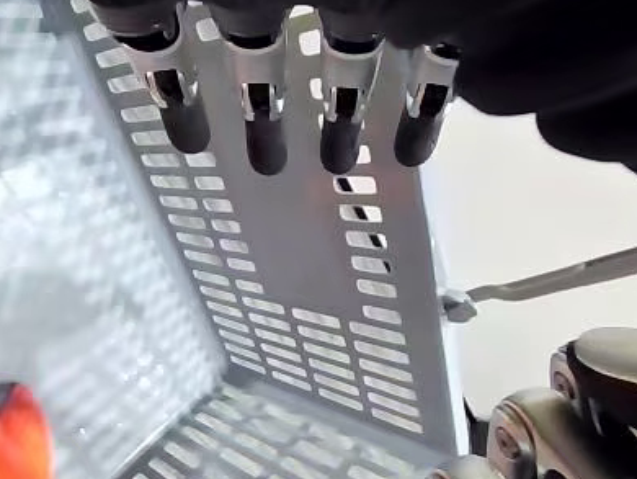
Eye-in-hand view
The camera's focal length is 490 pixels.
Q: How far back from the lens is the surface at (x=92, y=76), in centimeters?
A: around 31.0 cm
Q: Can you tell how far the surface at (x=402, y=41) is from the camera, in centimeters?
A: around 8.2 cm
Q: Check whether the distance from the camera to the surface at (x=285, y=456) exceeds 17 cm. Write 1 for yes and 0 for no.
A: 1
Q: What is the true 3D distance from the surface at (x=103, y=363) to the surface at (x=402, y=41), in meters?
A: around 0.302 m
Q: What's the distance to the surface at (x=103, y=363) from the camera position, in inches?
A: around 12.6 in
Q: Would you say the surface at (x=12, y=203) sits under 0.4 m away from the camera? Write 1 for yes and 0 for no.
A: 1
